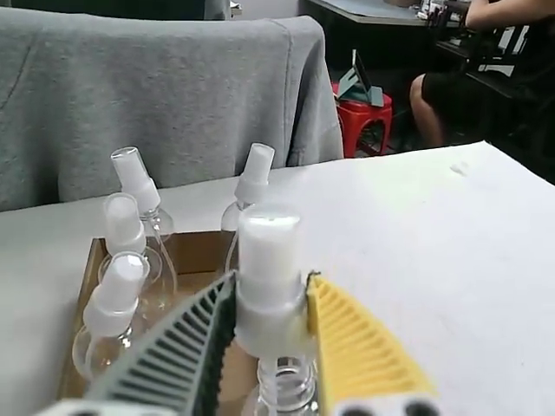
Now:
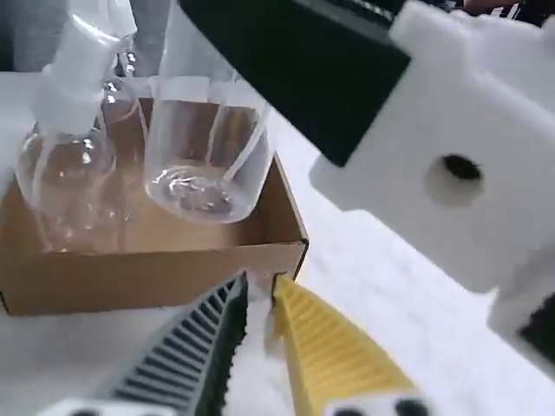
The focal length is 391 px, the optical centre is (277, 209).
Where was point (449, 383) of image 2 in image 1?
out of view
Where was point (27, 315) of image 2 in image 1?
out of view
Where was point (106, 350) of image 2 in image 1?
out of view
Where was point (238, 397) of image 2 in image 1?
out of view
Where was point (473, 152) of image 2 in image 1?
out of view
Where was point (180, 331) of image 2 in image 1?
on the gripper
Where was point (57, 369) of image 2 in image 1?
out of view
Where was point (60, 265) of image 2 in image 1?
hidden
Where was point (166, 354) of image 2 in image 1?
on the gripper
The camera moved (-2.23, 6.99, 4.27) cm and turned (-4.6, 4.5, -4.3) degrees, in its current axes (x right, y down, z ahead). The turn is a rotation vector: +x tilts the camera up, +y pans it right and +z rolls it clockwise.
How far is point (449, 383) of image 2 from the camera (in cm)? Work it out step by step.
In image 1: out of view, so can't triangulate
Depth ≈ 23.3 cm
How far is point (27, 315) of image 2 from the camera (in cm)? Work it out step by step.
In image 1: out of view, so can't triangulate
Depth ≈ 20.6 cm
